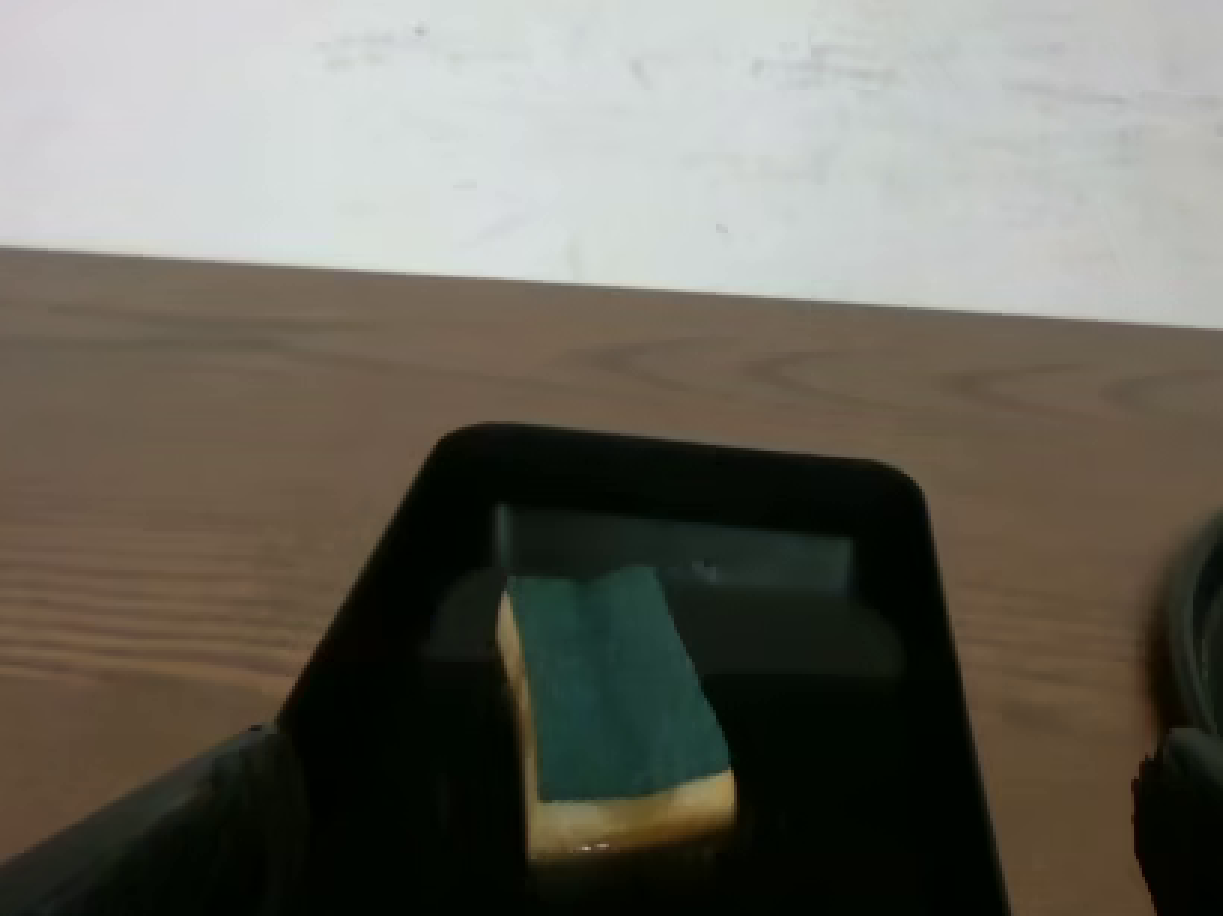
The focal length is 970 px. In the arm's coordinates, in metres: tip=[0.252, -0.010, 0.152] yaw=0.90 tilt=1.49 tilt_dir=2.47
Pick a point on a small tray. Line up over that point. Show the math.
Small tray: pixel (851, 881)
Spot straight below the gripper: below the image
Error right in the image: about 0.052 m
Error up in the image: about 0.102 m
Image right, in the arm's axes = (cos(yaw), sin(yaw)) = (cos(0.90), sin(0.90)) = (0.622, 0.783)
Image up, in the arm's axes = (-sin(yaw), cos(yaw)) = (-0.783, 0.622)
Move = error right * image right + error up * image up = 0.052 * (0.622, 0.783) + 0.102 * (-0.783, 0.622) = (-0.048, 0.104) m
New position = tip + move = (0.252, -0.010) + (-0.048, 0.104) = (0.204, 0.094) m
Length of the move = sqrt((-0.048)^2 + 0.104^2) = 0.115 m
Lined up already (within 0.02 m)? 0.115 >= 0.02, so no
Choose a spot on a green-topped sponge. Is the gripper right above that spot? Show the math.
Green-topped sponge: pixel (618, 735)
Spot straight below the gripper: below the image
Error right in the image: about -0.017 m
Error up in the image: about 0.122 m
Image right, in the arm's axes = (cos(yaw), sin(yaw)) = (cos(0.90), sin(0.90)) = (0.622, 0.783)
Image up, in the arm's axes = (-sin(yaw), cos(yaw)) = (-0.783, 0.622)
Move = error right * image right + error up * image up = -0.017 * (0.622, 0.783) + 0.122 * (-0.783, 0.622) = (-0.106, 0.063) m
New position = tip + move = (0.252, -0.010) + (-0.106, 0.063) = (0.146, 0.053) m
Length of the move = sqrt((-0.106)^2 + 0.063^2) = 0.123 m
Lined up (within 0.02 m)? 0.123 >= 0.02, so no
